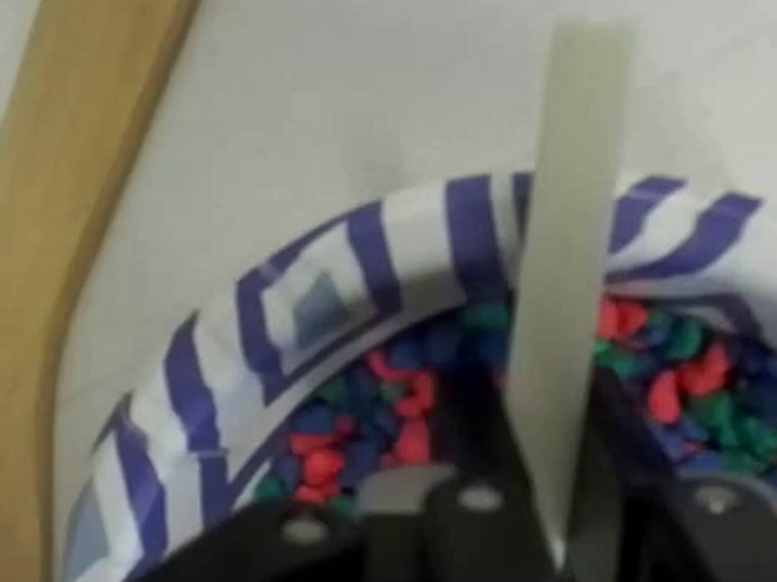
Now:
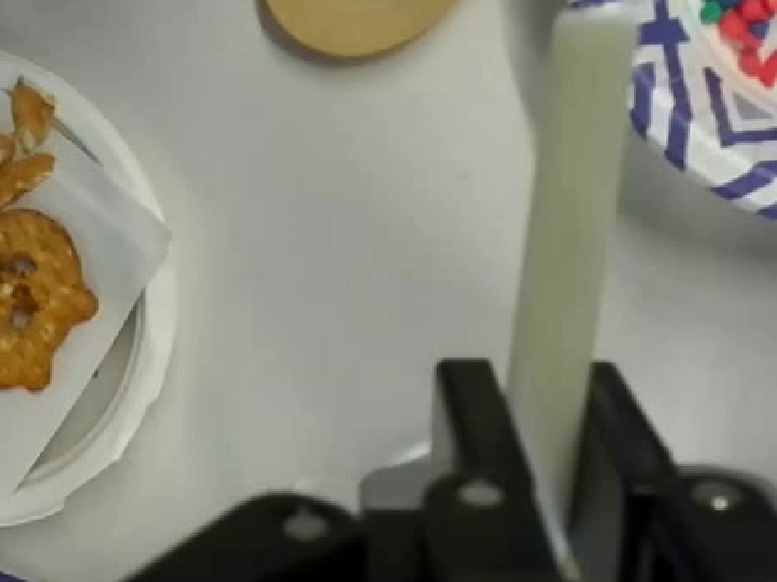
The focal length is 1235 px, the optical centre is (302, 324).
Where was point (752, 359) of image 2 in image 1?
out of view
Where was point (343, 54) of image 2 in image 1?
out of view
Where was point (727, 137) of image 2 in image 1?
out of view
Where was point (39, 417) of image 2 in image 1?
out of view
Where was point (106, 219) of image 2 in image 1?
out of view
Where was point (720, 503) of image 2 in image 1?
on the gripper
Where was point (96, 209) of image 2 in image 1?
out of view
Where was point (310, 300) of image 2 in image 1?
out of view
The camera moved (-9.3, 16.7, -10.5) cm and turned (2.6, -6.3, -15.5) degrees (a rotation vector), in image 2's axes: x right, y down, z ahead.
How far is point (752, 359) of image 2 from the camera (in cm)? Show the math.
Same point in image 1: out of view, so can't triangulate
Depth ≈ 32.7 cm
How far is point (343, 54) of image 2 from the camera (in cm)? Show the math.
Same point in image 1: out of view, so can't triangulate
Depth ≈ 35.3 cm
